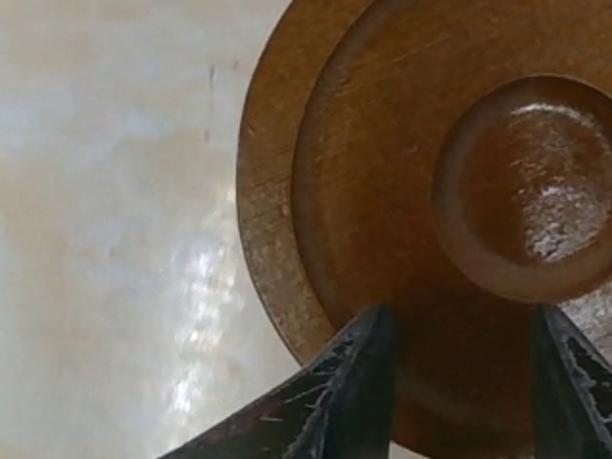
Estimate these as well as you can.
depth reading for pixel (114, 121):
16.3 cm
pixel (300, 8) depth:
15.0 cm
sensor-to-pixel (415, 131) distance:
14.8 cm
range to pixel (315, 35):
14.9 cm
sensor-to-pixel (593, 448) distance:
8.0 cm
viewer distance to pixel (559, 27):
14.0 cm
